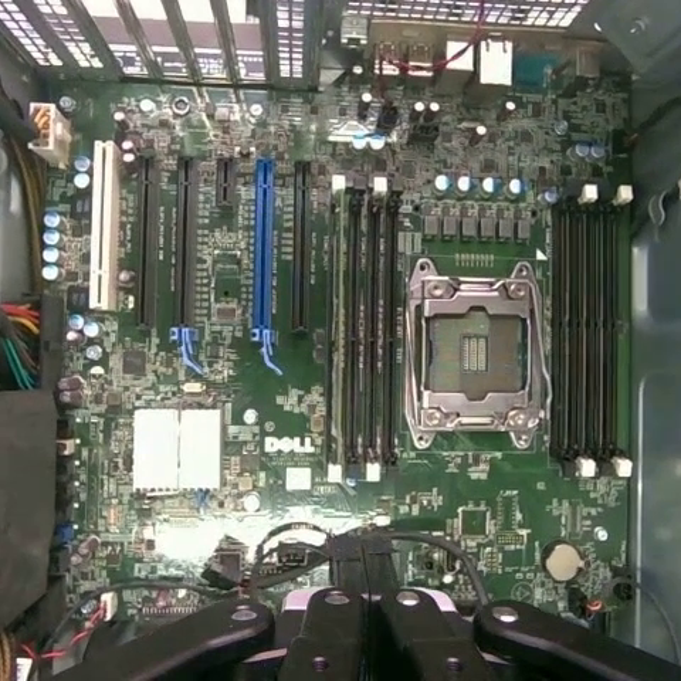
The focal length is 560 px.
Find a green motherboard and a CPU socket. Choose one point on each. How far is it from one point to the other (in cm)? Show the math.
Green motherboard: at (264, 372), depth ≈ 30.2 cm
CPU socket: at (474, 361), depth ≈ 30.8 cm
Difference in the image plane ≈ 11.5 cm
Depth difference = 30.8 − 30.2 = 0.6 cm
Total distance = √(difference in the image plane² + depth difference²) = √(11.5² + 0.6²) = 11.5 cm
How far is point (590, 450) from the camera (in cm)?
30.7
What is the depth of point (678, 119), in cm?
27.9
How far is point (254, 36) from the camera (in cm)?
25.9
